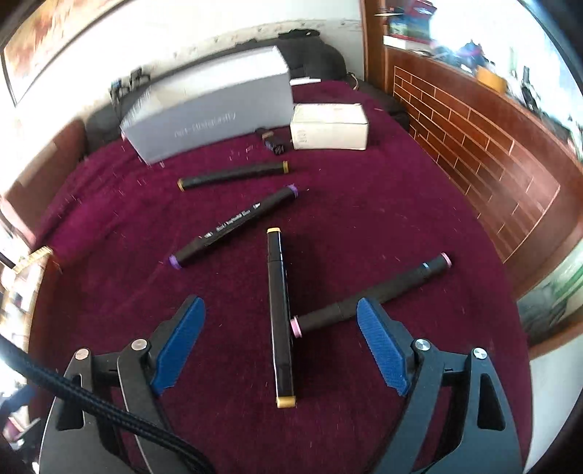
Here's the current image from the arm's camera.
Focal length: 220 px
How long would a straight line from the yellow-capped marker located at (280, 317) to the point at (423, 98) be, in millimetres? Reply in plain English. A string stretched from the yellow-capped marker located at (280, 317) to the point at (423, 98) would measure 1009 millimeters.
The point at (411, 300) to the point at (186, 373), how far, in millimetres? Reply in plain English. The point at (411, 300) and the point at (186, 373) sit about 190 millimeters from each other.
From where this photo was taken, how far away is the yellow-capped marker located at (280, 317), in millimetres? Reply in plain English. The estimated depth of the yellow-capped marker located at (280, 317) from the camera is 154 millimeters.
Estimate the distance that separates the point at (204, 363) and the point at (195, 80). (in millimetres) Reply in plain English. distance from the point at (204, 363) to the point at (195, 80) is roughly 501 millimeters
What's the range from the camera to the point at (195, 80), in millimetres? Reply in plain English. The range from the camera to the point at (195, 80) is 365 millimeters.
I want to know how far the point at (263, 138) is from the camera. (in millimetres) Reply in plain English. Relative to the camera, the point at (263, 138) sits at a depth of 298 millimeters.
